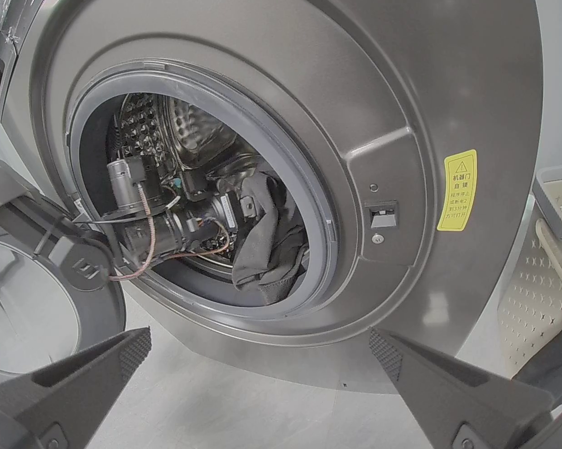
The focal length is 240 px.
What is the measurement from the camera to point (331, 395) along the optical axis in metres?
0.445

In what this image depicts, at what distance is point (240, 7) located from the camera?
0.090 meters

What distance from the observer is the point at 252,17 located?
93 mm

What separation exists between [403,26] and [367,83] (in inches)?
1.30

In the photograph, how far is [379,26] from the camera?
8.1cm

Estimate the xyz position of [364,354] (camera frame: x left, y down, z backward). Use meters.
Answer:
(-0.115, 0.177, -0.292)

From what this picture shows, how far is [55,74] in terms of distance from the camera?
0.138 metres

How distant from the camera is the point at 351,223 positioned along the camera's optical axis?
167mm

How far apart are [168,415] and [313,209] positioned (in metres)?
0.676

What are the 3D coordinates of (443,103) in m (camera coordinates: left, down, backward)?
(-0.081, -0.058, -0.095)

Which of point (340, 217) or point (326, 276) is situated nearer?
point (340, 217)

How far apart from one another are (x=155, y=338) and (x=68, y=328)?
45.7 centimetres

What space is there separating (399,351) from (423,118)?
0.108 meters

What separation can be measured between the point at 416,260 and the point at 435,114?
0.108 m

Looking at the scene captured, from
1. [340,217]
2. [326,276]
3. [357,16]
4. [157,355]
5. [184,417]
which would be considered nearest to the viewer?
[357,16]

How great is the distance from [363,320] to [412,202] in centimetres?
15.3

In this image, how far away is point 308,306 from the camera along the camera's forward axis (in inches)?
9.91

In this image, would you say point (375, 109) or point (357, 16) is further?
point (375, 109)

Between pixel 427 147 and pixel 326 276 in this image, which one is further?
pixel 326 276

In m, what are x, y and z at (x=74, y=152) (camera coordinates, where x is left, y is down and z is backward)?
(0.229, -0.079, -0.195)

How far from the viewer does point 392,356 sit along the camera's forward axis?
0.087 meters

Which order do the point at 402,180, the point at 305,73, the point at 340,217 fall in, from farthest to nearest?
the point at 340,217
the point at 402,180
the point at 305,73

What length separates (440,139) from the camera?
107 mm
